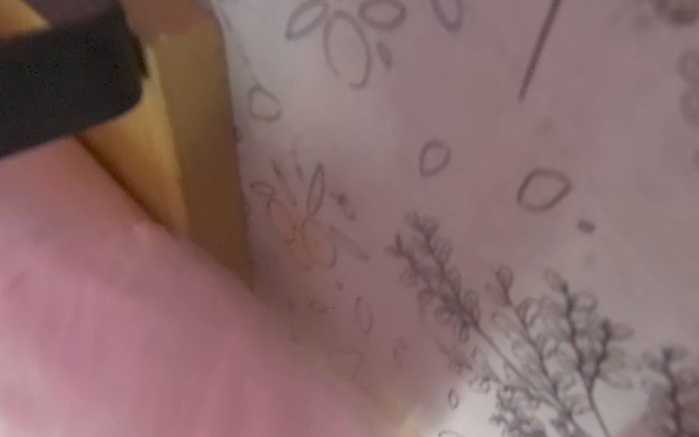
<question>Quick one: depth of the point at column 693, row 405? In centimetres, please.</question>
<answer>5.5 centimeters.</answer>
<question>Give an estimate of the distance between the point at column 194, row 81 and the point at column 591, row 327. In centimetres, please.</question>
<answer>6.8 centimeters.</answer>
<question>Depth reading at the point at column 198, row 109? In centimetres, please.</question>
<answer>9.7 centimeters.</answer>
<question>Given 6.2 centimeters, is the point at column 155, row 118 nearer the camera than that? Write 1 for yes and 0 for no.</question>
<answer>0</answer>
